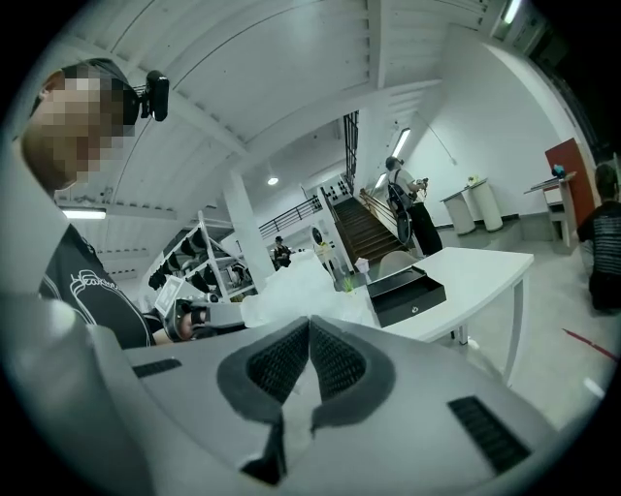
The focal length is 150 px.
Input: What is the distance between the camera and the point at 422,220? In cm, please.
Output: 173.7 cm
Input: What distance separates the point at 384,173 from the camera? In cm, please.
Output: 415.5 cm
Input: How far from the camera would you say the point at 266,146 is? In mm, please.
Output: 1689 mm
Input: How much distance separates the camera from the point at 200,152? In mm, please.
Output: 1468 mm
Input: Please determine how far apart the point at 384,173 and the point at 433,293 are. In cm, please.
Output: 496.0 cm
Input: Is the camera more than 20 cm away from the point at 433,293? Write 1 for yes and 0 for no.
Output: 1
